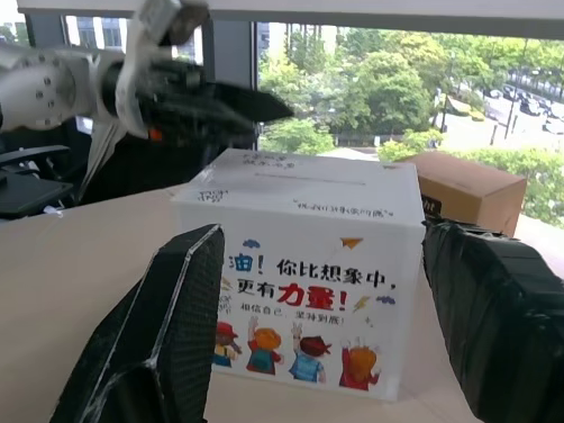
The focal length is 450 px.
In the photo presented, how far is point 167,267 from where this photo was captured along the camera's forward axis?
2.99 inches

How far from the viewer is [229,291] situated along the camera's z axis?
0.306m

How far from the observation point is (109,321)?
0.068m

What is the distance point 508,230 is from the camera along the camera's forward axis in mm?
487

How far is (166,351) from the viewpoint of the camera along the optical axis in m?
0.063

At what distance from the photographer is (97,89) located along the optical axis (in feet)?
1.130

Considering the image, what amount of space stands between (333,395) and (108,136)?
77.6cm

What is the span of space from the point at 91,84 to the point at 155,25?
0.270 feet

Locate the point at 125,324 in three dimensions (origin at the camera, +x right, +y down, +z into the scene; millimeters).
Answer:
(-23, 17, 66)

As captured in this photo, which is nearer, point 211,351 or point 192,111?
point 211,351

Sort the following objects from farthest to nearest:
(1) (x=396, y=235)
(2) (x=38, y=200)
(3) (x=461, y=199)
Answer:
(2) (x=38, y=200), (3) (x=461, y=199), (1) (x=396, y=235)

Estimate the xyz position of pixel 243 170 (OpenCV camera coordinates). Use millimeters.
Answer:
(-28, -30, 324)

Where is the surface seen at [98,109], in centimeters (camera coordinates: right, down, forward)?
(-14.7, -8.1, 35.3)

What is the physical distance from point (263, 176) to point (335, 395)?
0.563ft

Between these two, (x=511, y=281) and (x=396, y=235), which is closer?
(x=511, y=281)

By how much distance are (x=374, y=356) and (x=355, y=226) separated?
0.101 m

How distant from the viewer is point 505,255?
0.075 m

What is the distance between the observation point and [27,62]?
323 mm

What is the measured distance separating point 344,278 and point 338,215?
4.3 cm

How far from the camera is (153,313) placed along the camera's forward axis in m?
0.067

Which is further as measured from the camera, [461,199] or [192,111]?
[461,199]

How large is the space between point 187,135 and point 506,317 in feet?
0.952

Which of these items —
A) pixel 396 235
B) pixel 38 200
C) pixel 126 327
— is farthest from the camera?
pixel 38 200
